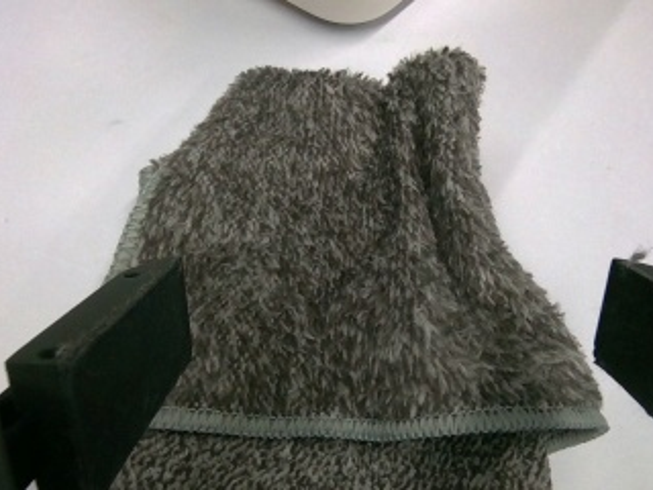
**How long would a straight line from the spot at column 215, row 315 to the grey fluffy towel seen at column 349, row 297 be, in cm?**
3.9 centimeters

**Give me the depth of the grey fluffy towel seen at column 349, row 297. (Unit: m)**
0.131 meters

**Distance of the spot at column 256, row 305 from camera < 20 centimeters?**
yes

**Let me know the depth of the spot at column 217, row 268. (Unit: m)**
0.134 meters

